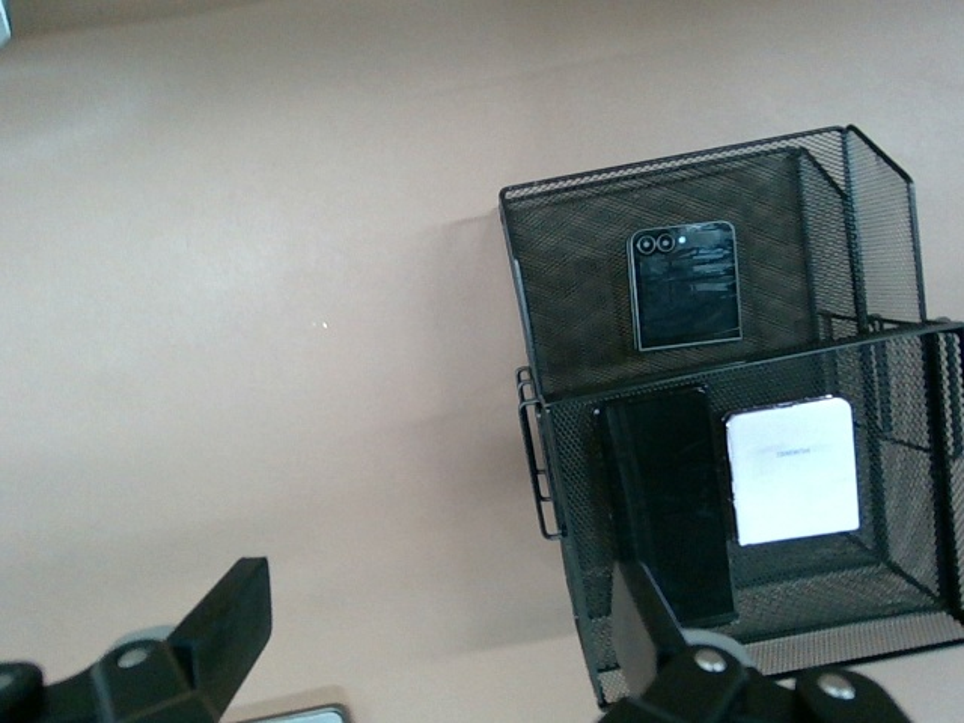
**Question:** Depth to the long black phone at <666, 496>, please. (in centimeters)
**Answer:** 35.8 centimeters

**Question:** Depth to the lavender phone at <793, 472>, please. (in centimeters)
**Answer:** 35.3 centimeters

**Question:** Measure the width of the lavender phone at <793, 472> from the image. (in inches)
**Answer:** 3.0 inches

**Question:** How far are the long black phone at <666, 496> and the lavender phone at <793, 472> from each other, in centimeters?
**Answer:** 7.8 centimeters

